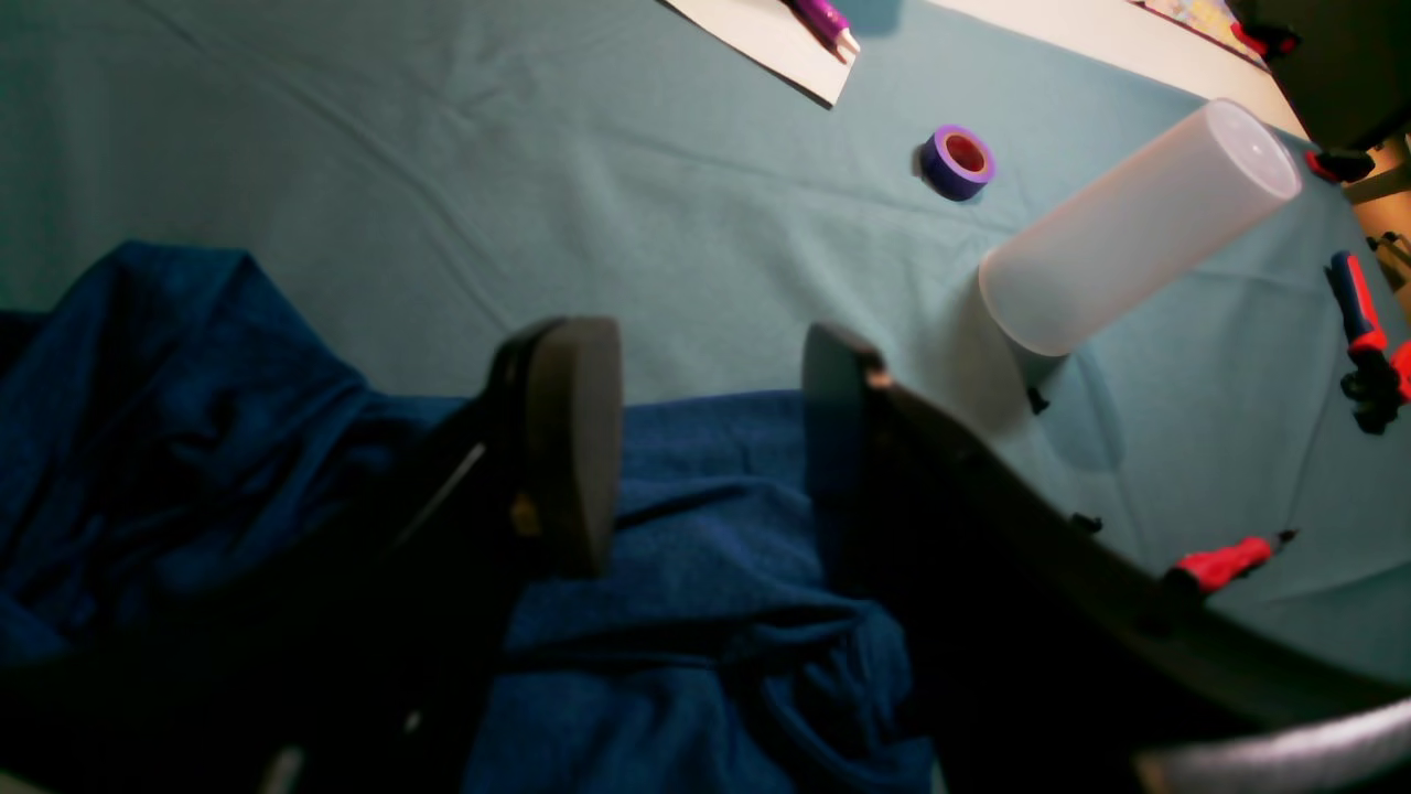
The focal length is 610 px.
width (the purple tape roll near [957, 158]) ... 4.7 centimeters.
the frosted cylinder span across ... 6.6 centimeters.
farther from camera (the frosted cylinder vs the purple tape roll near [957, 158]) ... The purple tape roll.
